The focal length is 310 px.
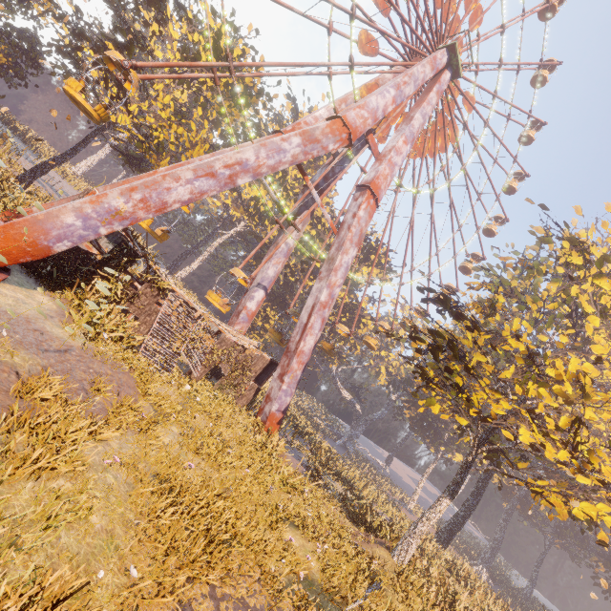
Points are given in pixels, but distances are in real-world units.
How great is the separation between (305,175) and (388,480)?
5815cm

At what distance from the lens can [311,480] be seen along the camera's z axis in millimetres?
17922

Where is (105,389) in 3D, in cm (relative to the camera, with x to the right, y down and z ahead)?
(-568, 237, 867)

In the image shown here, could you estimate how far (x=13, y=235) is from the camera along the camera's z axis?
918 centimetres

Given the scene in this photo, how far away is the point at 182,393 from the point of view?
1343 cm

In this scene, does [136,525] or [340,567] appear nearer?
[136,525]

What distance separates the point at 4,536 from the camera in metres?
3.56

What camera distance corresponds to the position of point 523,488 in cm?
4547

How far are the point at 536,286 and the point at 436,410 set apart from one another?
329 inches

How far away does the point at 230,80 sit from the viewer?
24203mm

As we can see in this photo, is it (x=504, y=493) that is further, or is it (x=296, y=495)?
(x=504, y=493)

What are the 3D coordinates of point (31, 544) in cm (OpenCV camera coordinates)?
(-310, 271, 346)

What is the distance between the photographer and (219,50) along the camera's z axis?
2120cm

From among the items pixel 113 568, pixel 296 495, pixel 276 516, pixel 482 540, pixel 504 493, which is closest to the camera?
pixel 113 568

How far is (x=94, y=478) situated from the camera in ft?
18.4

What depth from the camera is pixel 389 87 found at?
17859 millimetres

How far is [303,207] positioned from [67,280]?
1579cm

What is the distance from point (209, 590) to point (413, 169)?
29588 millimetres

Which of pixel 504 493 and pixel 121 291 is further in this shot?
pixel 504 493

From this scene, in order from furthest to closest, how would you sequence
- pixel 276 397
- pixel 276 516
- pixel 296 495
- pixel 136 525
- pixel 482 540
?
pixel 482 540 → pixel 276 397 → pixel 296 495 → pixel 276 516 → pixel 136 525

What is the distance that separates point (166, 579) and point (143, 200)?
10.8m

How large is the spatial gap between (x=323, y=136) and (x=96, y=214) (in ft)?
35.6

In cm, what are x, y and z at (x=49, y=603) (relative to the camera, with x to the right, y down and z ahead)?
(-259, 301, 308)
